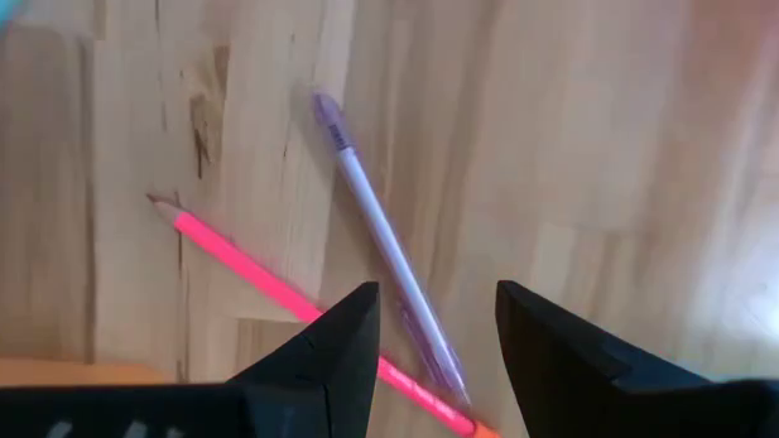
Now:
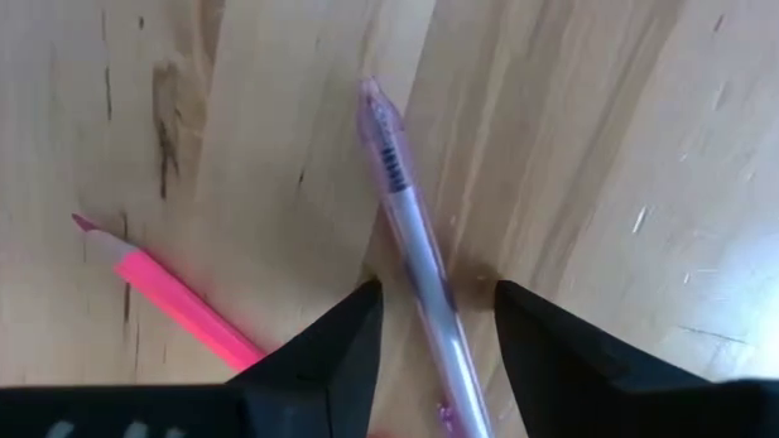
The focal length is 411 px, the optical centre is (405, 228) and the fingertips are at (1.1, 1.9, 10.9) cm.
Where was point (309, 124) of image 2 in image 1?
[285, 120]
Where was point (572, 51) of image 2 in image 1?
[435, 60]
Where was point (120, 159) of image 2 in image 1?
[173, 156]
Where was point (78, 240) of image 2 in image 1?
[149, 210]
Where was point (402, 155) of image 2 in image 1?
[343, 129]
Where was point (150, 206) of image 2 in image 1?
[192, 184]
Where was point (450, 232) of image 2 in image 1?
[381, 177]
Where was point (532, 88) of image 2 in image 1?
[415, 84]
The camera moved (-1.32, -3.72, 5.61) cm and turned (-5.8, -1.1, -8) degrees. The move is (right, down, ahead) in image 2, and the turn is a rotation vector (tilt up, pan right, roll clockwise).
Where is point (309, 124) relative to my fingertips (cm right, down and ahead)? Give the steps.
In image 1: (285, 120)
Lens distortion: small
Without the rotation = (285, 120) rotated by (5.8, 1.1, 8) degrees = (309, 59)
Parallax in y = 59 - 124 = -65 px
Pixels from centre = 59 - 228 = -169 px
Depth = (focal length · move down - pixels from centre · move ahead) / parallax = (411 · (-3.72) - (-169) · 5.61) / (-65) = (-1528.92 - (-948.09)) / (-65) = -580.83 / (-65) = 8.9 cm
Right of the camera = (x - centre x) · depth / focal length = (309 - 405) · 8.9 / 411 = -2.1 cm
Down from the camera = (y - centre y) · depth / focal length = (124 - 228) · 8.9 / 411 = -2.3 cm
From the fingertips = (right, down, depth) - fingertips = (-2.1, -2.3, 8.9) - (1.1, 1.9, 10.9) = (-3.2, -4.2, -2.0) cm
Between the fingers? no
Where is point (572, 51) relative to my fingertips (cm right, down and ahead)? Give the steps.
In image 1: (435, 60)
Lens distortion: small
Without the rotation = (435, 60) rotated by (5.8, 1.1, 8) degrees = (472, 16)
Parallax in x = 472 - 572 = -100 px
Pixels from centre = 472 - 405 = 67 px
Depth = (focal length · move right - pixels from centre · move ahead) / parallax = (411 · (-1.32) - 67 · 5.61) / (-100) = (-542.52 - 375.87) / (-100) = -918.39 / (-100) = 9.2 cm
Right of the camera = (x - centre x) · depth / focal length = (572 - 405) · 9.2 / 411 = 3.7 cm
Down from the camera = (y - centre y) · depth / focal length = (51 - 228) · 9.2 / 411 = -4.0 cm
From the fingertips = (right, down, depth) - fingertips = (3.7, -4.0, 9.2) - (1.1, 1.9, 10.9) = (2.6, -5.9, -1.7) cm
Between the fingers? no
